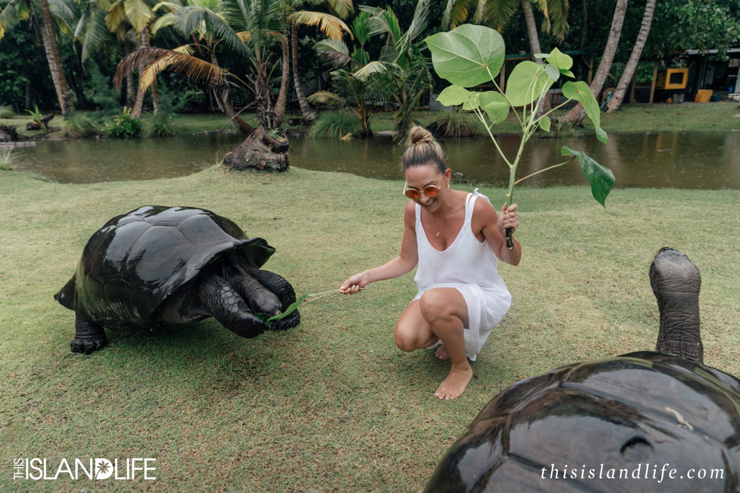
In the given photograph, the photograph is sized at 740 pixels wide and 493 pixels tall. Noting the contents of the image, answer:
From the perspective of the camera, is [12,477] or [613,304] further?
[613,304]

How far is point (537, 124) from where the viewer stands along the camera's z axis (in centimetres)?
180

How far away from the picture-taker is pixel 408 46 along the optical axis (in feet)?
40.8

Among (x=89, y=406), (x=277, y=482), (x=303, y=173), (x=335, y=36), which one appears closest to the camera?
(x=277, y=482)

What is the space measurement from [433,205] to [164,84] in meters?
22.5

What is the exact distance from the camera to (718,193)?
537cm

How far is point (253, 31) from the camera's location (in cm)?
1185

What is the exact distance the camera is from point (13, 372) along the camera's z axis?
2.22 metres

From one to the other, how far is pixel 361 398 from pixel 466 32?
1536 millimetres

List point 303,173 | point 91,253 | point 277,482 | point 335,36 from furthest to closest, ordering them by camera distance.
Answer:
point 335,36 → point 303,173 → point 91,253 → point 277,482

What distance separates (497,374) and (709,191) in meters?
5.05

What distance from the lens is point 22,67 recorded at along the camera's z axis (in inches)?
903

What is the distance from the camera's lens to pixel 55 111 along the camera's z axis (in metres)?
25.1

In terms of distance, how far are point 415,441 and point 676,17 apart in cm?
1972

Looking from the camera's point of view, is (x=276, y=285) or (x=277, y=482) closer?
(x=277, y=482)

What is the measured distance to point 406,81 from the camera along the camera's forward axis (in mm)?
13297

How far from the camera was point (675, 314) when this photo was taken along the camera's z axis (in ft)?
5.65

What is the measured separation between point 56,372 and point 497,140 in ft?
40.6

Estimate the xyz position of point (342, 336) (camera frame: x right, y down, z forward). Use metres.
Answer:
(-0.15, 0.48, 2.50)

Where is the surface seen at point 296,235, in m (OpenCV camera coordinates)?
(-0.66, -0.10, 4.20)

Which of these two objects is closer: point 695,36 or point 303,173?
point 303,173

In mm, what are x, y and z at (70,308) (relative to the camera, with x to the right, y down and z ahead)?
(-1536, 319, 2406)

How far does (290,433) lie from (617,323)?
182cm
